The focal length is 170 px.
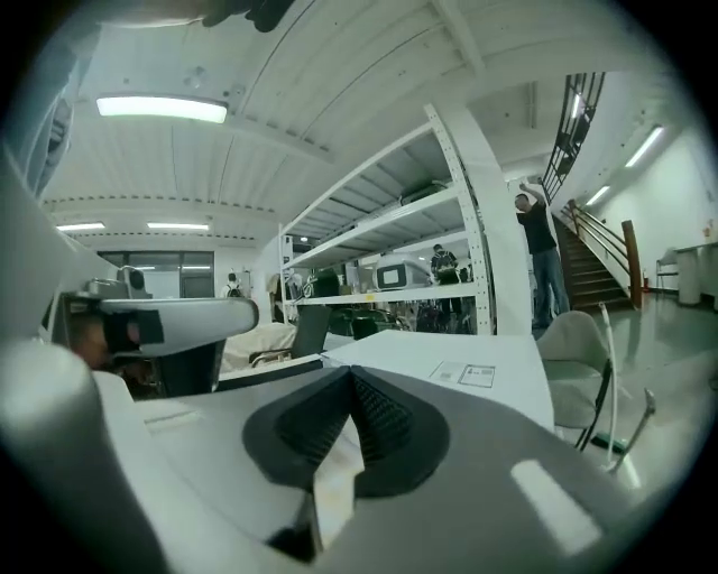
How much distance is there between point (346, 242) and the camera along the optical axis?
1.26 metres

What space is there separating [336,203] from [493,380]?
152.8 cm

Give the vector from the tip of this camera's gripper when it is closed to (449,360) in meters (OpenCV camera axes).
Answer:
(0.173, 0.088, 0.165)

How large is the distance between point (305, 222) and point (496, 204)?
166.4 cm

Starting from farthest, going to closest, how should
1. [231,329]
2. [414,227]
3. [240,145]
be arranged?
[240,145], [414,227], [231,329]

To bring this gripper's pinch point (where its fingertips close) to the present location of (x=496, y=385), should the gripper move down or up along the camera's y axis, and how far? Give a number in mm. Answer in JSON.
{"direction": "down", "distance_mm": 82}

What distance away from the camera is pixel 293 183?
7.812ft

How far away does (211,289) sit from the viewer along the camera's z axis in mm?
3595

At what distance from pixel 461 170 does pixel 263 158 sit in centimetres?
232.9

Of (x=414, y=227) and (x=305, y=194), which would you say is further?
(x=305, y=194)

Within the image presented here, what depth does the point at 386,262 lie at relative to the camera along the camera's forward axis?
1.09 m

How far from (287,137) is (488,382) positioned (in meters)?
2.35

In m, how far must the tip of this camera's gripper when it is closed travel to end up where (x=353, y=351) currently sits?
0.31

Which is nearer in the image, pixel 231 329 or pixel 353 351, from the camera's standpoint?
pixel 231 329

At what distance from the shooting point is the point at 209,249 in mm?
3585

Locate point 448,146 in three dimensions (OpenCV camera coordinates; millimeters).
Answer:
(412, -629, 594)

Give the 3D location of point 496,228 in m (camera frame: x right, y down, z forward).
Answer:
(0.831, -0.332, 0.824)

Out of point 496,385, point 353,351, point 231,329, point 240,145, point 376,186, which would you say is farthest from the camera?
point 240,145

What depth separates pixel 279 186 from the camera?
7.884 feet

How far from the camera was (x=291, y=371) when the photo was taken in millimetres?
324

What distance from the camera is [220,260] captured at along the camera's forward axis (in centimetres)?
373.2

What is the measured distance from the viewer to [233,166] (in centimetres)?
168.5

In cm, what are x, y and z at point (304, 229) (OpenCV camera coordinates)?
(-62.4, -62.9, 186.5)

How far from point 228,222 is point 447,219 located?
13.837 feet

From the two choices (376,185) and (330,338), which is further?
(330,338)

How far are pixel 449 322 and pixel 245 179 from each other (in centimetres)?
341.2

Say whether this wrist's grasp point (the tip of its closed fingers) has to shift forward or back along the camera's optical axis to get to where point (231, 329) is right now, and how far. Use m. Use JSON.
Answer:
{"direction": "back", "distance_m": 0.020}
